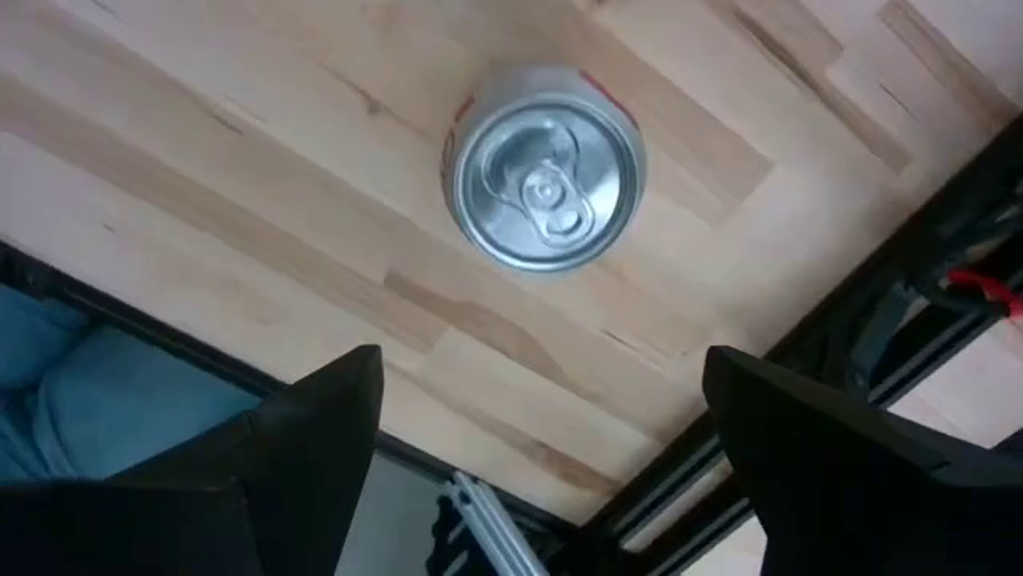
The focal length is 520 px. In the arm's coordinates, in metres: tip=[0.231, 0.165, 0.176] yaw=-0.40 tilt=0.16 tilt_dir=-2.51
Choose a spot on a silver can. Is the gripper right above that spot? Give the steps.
Silver can: pixel (544, 168)
Spot straight below the gripper: (558, 253)
Gap right in the image ≈ -0.006 m
Gap up in the image ≈ 0.026 m
Image right, in the arm's axes = (cos(yaw), sin(yaw)) = (cos(-0.40), sin(-0.40)) = (0.921, -0.389)
Image up, in the arm's axes = (-sin(yaw), cos(yaw)) = (0.389, 0.921)
Move = gap right × image right + gap up × image up = -0.006 × (0.921, -0.389) + 0.026 × (0.389, 0.921) = (0.005, 0.026) m
Goal = tip + move = (0.231, 0.165) + (0.005, 0.026) = (0.236, 0.191) m
Length of the move = √(0.005² + 0.026²) = 0.026 m
Lined up (within 0.02 m)? 0.026 ≥ 0.02, so no
